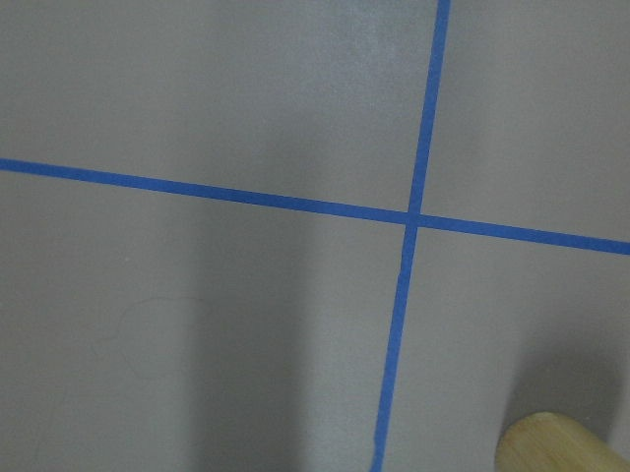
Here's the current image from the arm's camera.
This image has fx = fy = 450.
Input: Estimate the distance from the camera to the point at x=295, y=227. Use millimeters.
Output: Approximately 370 millimetres.
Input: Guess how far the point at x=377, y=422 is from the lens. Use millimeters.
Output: Approximately 365 millimetres.
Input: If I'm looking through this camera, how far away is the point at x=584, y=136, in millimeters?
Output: Approximately 356 millimetres.
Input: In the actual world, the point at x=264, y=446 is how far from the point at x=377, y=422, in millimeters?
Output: Approximately 94 millimetres.
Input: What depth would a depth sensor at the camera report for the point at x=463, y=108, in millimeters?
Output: Approximately 362 millimetres.
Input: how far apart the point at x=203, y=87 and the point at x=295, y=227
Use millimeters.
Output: Approximately 139 millimetres.
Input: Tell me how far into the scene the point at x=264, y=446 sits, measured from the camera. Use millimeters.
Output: Approximately 370 millimetres.
